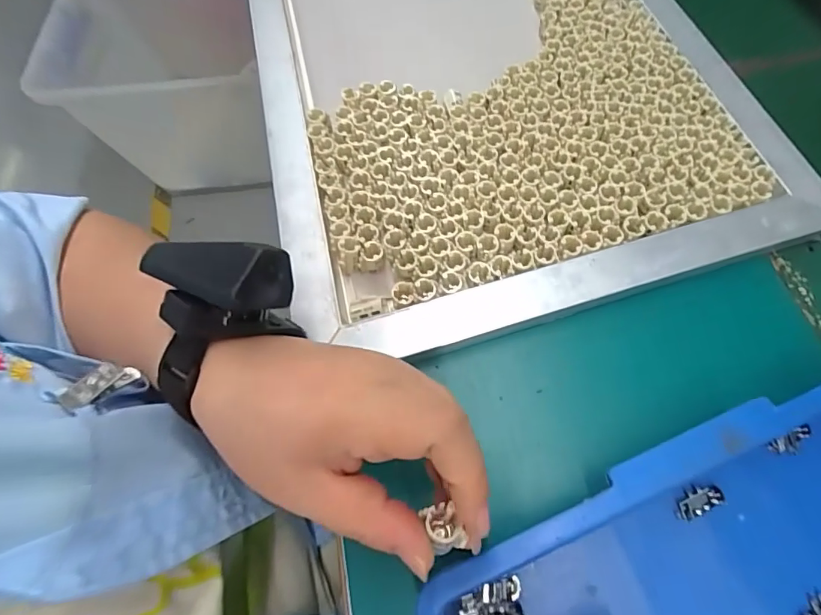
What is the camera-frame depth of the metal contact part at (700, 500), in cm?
23.7
